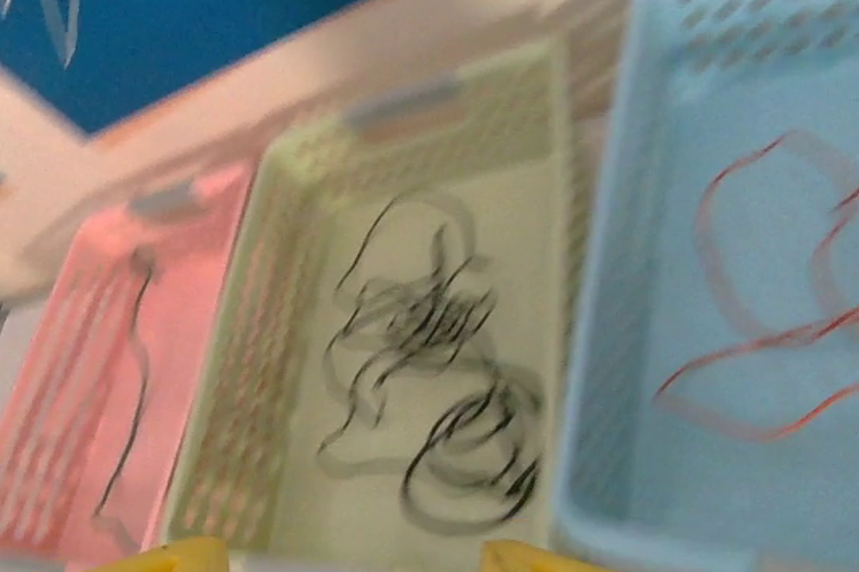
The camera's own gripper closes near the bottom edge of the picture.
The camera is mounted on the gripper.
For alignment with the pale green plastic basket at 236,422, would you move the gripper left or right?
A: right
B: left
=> B
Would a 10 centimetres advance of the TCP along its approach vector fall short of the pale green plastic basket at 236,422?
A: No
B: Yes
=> B
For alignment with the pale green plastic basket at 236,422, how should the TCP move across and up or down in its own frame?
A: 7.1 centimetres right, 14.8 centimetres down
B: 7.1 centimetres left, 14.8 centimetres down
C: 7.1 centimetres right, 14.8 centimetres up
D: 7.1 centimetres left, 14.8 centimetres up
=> B
